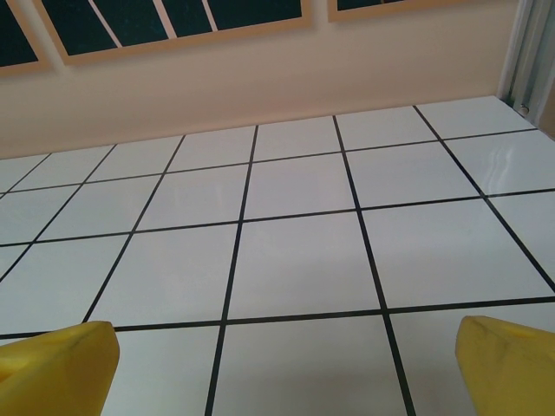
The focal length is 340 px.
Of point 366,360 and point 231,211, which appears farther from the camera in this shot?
point 231,211

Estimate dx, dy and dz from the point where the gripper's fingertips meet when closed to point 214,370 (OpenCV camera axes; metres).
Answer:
(-0.037, 0.055, 0.099)

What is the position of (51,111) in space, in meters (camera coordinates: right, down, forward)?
(-0.328, -0.146, 0.493)

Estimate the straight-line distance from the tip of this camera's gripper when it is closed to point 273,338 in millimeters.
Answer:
117

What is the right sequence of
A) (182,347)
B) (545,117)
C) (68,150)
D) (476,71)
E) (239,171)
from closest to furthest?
(182,347), (239,171), (545,117), (476,71), (68,150)

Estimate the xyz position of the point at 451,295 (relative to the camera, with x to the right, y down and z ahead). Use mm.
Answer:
(106, 51, 207)

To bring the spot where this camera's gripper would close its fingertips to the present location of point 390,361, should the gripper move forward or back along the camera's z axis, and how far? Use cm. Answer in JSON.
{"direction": "forward", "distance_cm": 8.8}

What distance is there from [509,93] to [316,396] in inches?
18.18

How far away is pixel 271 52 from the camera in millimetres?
438

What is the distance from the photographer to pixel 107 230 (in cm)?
31.5

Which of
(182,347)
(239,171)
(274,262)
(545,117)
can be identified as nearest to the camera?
(182,347)

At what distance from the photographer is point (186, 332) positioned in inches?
8.46

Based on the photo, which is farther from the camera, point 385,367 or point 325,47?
point 325,47

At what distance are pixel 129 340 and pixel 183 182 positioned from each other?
185 millimetres

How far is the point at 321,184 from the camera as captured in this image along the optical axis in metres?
0.32

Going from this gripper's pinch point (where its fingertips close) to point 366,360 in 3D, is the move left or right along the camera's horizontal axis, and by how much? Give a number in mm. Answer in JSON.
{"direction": "right", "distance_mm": 46}

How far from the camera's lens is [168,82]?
464mm

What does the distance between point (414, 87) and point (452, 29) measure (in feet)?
0.25

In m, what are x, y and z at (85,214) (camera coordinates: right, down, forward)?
(-0.193, 0.003, 0.343)

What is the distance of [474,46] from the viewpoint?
429 millimetres

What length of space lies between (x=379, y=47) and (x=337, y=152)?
0.564ft

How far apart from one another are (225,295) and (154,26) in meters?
0.36

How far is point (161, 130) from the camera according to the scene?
1.656 ft

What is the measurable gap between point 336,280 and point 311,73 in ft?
1.05

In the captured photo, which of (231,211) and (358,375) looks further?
(231,211)

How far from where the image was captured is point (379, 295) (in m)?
0.22

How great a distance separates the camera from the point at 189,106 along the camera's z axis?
0.48 m
